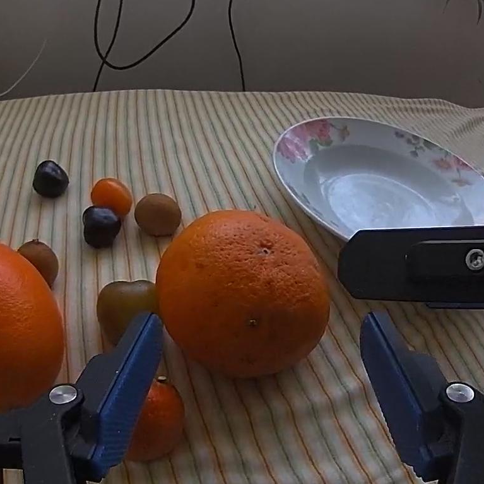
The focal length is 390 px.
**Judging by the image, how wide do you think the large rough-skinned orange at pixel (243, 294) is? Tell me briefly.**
The breadth of the large rough-skinned orange at pixel (243, 294) is about 68 mm.

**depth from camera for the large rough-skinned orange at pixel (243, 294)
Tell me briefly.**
Along the camera's viewing axis, the large rough-skinned orange at pixel (243, 294) is 138 mm out.

